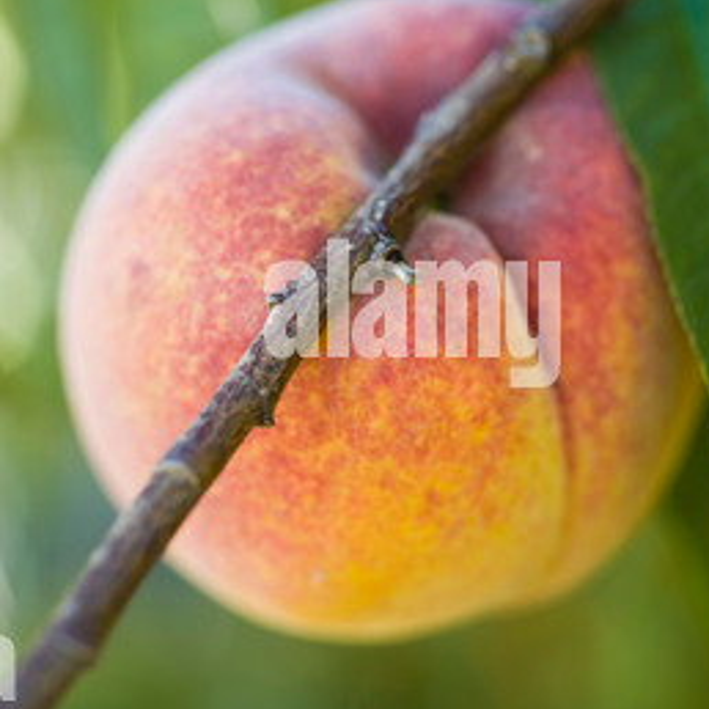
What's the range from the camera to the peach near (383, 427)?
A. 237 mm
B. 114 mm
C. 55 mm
A.
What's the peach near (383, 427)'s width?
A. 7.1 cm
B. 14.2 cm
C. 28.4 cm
A.
